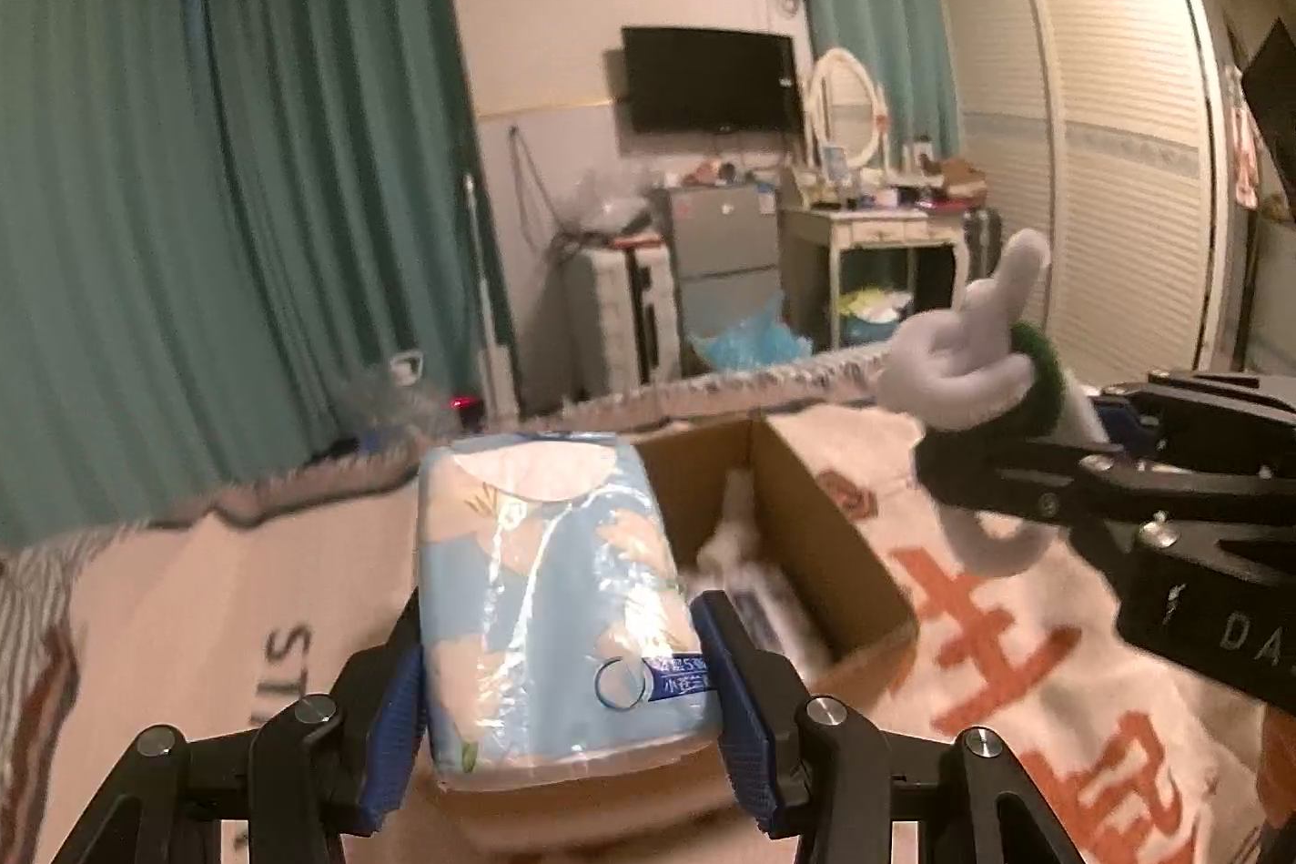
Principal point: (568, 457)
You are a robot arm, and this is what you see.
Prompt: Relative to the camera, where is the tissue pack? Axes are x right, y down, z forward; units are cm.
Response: (-0.3, 2.4, 9.9)

